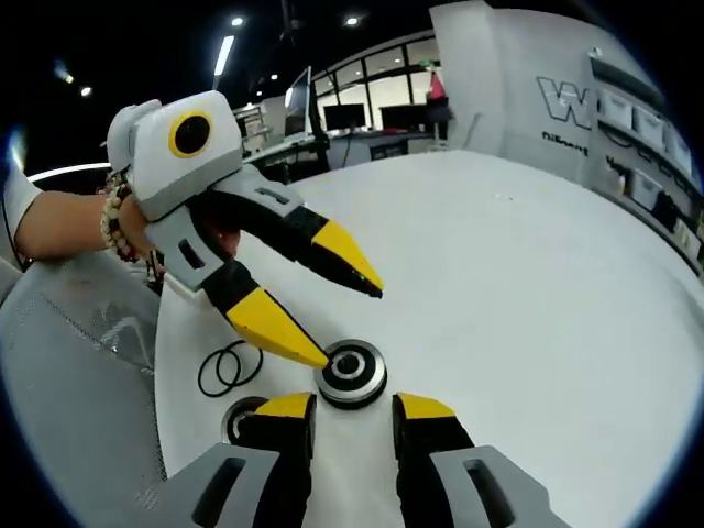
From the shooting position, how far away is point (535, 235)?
0.818 feet

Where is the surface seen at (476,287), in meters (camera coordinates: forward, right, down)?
(0.190, 0.110, 0.007)

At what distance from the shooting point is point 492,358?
13.4 cm

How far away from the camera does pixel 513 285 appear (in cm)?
18.5

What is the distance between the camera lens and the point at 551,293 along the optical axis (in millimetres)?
167

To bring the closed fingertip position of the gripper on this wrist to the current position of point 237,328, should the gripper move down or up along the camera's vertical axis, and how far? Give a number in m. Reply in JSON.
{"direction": "up", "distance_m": 0.040}

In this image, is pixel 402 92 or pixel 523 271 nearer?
pixel 523 271

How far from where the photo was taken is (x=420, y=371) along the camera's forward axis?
0.137 metres

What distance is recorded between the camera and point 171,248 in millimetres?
94

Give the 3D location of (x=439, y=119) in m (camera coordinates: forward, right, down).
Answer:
(1.788, 0.835, -1.588)

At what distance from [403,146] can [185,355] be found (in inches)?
88.90

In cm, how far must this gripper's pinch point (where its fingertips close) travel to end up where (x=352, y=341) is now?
2.9

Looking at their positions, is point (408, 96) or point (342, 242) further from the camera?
point (408, 96)

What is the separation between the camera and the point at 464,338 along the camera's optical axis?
0.151 meters

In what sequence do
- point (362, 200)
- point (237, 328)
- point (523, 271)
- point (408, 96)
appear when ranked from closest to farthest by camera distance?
point (237, 328) → point (523, 271) → point (362, 200) → point (408, 96)

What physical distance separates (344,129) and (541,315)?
2657 mm

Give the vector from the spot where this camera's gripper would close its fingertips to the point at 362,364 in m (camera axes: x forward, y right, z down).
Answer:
(-0.001, 0.000, -0.014)

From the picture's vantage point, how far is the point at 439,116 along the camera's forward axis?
176.4 cm

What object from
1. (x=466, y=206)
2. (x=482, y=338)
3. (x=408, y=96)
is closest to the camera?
(x=482, y=338)

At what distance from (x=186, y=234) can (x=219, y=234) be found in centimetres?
4.6

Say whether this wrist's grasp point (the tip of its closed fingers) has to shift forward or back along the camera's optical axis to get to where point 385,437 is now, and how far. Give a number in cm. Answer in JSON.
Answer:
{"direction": "back", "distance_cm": 1.9}

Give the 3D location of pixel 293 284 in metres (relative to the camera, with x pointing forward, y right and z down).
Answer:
(0.225, -0.061, 0.005)

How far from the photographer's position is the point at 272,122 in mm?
3711

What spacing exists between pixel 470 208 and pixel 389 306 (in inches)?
9.90

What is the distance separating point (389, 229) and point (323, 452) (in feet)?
0.846

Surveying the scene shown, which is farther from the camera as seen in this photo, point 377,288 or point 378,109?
point 378,109

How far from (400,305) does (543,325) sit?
0.128m
